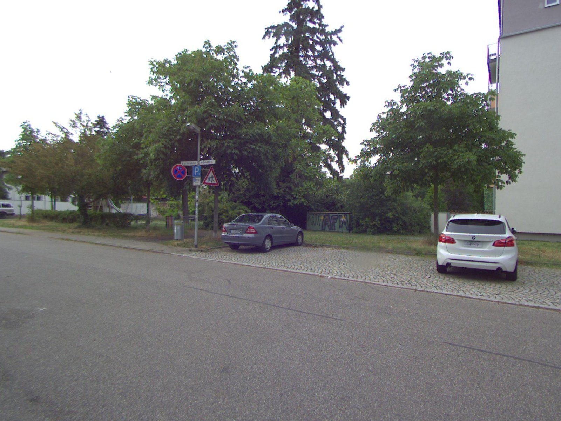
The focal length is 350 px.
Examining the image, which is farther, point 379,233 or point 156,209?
point 156,209

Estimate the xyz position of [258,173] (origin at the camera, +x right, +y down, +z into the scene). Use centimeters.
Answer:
(-102, -164, 1587)

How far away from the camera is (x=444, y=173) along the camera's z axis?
52.3 ft

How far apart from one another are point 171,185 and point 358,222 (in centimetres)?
1274

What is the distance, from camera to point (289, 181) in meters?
26.2

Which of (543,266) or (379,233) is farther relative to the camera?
(379,233)

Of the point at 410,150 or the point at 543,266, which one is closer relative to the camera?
the point at 543,266

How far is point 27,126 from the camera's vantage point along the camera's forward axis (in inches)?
1040

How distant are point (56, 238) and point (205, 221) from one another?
10447mm

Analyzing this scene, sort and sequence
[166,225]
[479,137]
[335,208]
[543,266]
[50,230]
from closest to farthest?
1. [543,266]
2. [479,137]
3. [50,230]
4. [166,225]
5. [335,208]

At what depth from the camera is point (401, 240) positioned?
16485 mm

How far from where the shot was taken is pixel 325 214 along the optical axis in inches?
995

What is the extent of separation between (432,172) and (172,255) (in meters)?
10.3

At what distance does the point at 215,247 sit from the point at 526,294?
9966 mm

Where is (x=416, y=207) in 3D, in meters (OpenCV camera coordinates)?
(9.07, -0.17, 23.39)

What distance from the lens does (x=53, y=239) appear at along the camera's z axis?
48.7 feet

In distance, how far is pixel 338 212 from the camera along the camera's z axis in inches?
972

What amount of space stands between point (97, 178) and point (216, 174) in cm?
748

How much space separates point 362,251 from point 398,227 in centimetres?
1041

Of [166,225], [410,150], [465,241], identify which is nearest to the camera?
[465,241]

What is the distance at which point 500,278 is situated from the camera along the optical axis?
853cm

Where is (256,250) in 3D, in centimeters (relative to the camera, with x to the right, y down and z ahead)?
(-89, 143, 1287)

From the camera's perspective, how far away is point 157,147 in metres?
13.0
